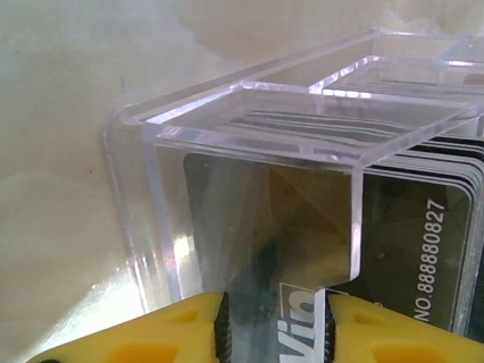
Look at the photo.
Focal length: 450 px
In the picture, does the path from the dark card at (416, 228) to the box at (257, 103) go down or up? up
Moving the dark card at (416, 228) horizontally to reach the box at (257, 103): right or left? left
